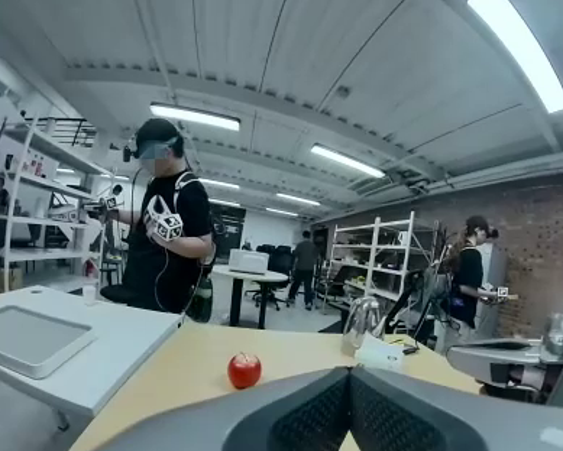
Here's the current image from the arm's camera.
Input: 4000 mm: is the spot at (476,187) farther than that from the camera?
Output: No.
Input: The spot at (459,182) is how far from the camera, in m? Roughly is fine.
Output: 2.49 m.
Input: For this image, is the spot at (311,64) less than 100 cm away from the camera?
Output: No.
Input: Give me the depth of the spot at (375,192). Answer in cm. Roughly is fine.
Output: 418 cm.
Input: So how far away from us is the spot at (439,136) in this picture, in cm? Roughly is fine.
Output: 230 cm.
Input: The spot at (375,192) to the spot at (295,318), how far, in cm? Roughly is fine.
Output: 290 cm.
